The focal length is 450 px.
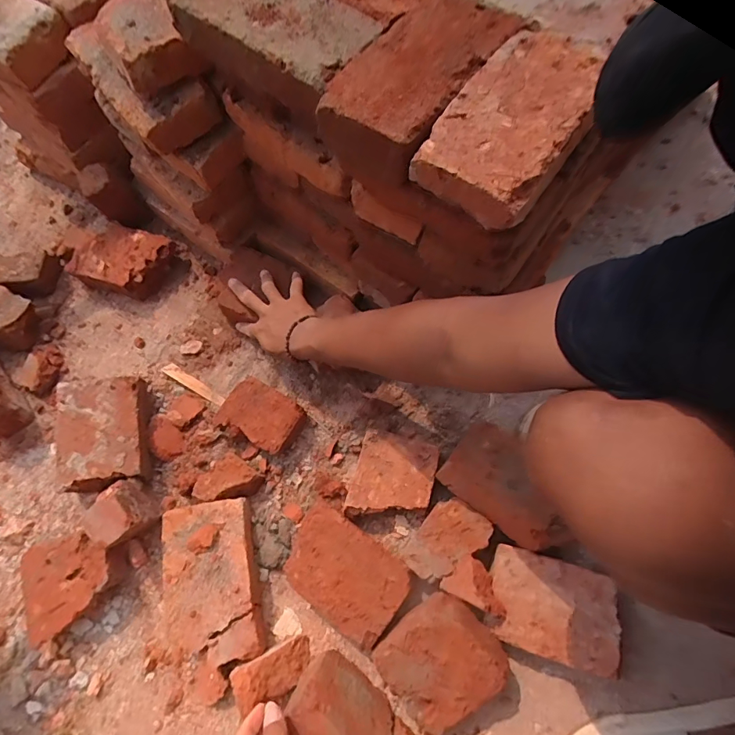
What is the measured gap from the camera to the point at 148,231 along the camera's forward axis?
0.717 meters

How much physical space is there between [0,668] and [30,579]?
131mm

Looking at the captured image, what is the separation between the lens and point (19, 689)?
540mm

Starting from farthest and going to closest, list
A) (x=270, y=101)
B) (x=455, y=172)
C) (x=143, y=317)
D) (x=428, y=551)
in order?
(x=143, y=317)
(x=428, y=551)
(x=270, y=101)
(x=455, y=172)

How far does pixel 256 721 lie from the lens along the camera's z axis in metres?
0.444

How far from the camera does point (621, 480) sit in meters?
0.228

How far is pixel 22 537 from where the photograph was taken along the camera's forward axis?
598 mm

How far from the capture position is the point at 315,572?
530 mm

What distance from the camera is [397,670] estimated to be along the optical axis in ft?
1.635

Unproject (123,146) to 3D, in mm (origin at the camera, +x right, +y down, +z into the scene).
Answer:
(-374, -339, 687)

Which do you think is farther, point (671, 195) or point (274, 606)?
point (671, 195)

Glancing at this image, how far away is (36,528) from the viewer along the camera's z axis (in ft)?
1.985

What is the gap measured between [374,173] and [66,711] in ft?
2.332

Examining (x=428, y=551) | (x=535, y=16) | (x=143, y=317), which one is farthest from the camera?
(x=143, y=317)

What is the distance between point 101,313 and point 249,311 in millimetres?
263

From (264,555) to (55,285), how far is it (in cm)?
54.9

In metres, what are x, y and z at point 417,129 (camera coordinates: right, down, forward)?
(0.041, -0.197, 0.370)

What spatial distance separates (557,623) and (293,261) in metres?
0.591

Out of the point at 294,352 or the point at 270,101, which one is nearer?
the point at 270,101

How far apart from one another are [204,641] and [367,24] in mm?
678

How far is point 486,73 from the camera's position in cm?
38.6

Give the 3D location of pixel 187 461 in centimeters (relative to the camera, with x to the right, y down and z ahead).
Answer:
(-25.5, 13.3, 63.2)

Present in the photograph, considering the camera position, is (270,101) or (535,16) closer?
(535,16)
